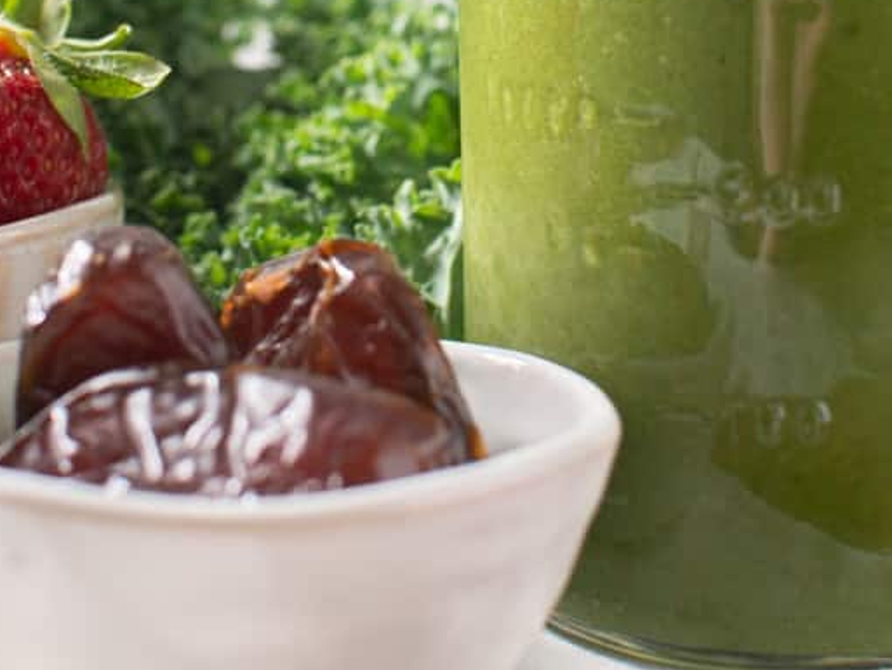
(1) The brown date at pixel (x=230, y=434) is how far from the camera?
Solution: The camera's distance to the brown date at pixel (x=230, y=434) comes out to 31.7 centimeters.
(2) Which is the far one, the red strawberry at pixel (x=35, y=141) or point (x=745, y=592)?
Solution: Of the two, the red strawberry at pixel (x=35, y=141) and point (x=745, y=592), the farther is the red strawberry at pixel (x=35, y=141).
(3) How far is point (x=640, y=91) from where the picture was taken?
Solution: In this image, the depth of point (x=640, y=91) is roughly 35.6 centimeters.
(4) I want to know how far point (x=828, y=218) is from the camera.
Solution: Point (x=828, y=218) is at a depth of 35.1 centimeters.
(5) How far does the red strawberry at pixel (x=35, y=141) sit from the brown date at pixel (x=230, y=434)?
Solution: The distance separating the brown date at pixel (x=230, y=434) and the red strawberry at pixel (x=35, y=141) is roughly 10.0 centimeters.
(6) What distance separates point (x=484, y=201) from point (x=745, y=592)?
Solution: A string stretched from point (x=484, y=201) to point (x=745, y=592) would measure 5.4 centimeters.
